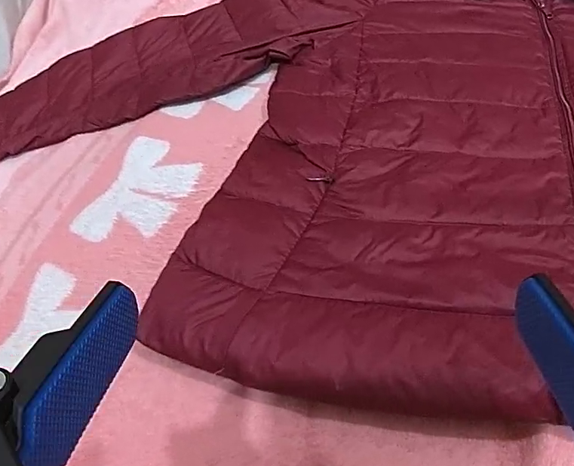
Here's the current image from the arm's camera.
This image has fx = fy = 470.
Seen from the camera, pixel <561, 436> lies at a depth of 189 mm.
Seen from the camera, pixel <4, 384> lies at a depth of 71 mm.
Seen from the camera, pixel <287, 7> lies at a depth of 463 mm.
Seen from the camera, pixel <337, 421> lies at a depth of 230 mm.
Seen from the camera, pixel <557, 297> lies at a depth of 94 mm.
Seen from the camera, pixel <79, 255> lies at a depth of 345 mm.
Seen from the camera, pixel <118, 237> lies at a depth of 348 mm.
